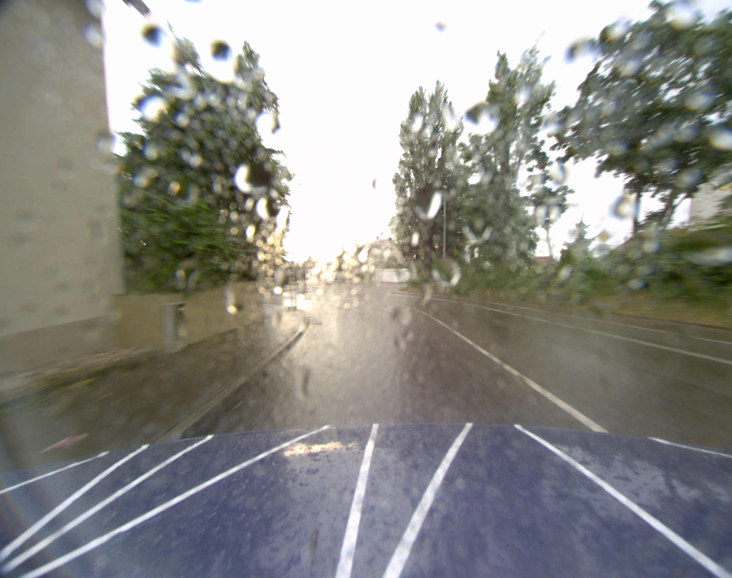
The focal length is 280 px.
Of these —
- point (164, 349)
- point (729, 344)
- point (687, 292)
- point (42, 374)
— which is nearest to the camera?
point (42, 374)

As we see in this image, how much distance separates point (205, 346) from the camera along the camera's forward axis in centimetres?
773

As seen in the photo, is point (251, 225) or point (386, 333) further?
point (251, 225)

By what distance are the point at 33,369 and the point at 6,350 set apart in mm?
497

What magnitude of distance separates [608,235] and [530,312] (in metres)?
3.99

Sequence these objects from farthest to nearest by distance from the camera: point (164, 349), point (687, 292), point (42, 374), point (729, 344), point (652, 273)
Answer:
point (652, 273)
point (687, 292)
point (729, 344)
point (164, 349)
point (42, 374)

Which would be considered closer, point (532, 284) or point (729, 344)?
point (729, 344)

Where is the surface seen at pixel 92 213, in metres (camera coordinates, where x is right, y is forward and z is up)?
(-5.38, 5.66, 1.49)

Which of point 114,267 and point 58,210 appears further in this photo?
point 114,267

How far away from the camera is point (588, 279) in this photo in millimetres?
12249

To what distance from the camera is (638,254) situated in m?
9.79

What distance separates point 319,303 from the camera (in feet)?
75.0

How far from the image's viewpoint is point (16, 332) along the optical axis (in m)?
4.49

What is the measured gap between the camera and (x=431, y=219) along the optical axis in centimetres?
2505

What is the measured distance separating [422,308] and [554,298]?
620cm

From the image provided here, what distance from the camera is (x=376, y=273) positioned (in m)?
58.5

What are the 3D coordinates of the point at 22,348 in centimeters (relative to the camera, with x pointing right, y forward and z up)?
(-537, 456, -93)

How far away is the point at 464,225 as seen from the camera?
2640 cm

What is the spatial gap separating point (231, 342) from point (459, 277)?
18.5 meters

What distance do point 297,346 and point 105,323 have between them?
3.99 meters

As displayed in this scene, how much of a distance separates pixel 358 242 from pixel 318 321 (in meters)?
48.6

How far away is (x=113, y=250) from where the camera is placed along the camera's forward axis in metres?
6.10

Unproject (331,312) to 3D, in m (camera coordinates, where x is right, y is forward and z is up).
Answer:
(-1.90, 15.71, -1.33)
